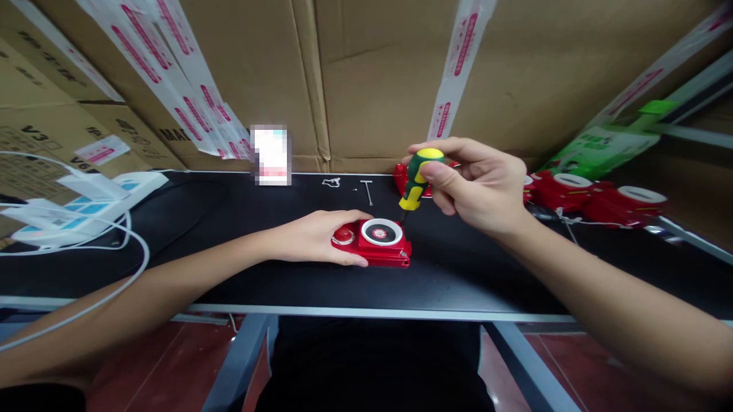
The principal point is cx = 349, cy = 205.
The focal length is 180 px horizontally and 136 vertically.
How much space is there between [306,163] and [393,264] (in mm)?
372

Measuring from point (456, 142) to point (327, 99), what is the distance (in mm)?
308

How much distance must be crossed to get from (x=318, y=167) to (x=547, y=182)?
1.663 feet

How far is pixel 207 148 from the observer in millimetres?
432

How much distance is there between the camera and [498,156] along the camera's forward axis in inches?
6.10

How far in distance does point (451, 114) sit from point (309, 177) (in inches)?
13.83

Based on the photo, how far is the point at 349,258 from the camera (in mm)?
223

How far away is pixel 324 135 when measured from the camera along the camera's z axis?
1.329 feet

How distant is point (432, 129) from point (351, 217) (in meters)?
0.329

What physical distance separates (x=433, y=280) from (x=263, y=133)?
0.480 meters

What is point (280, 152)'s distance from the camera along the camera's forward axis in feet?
1.364

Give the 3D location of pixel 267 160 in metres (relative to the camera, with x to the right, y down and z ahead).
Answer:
(-0.180, -0.132, 0.395)

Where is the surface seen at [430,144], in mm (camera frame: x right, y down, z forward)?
(75, -75, 166)

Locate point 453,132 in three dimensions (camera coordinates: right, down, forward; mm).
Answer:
(226, -209, 386)

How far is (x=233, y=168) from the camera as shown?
19.41 inches

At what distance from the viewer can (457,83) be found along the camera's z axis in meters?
0.316

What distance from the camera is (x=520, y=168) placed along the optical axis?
153 millimetres

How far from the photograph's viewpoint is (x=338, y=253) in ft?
0.727
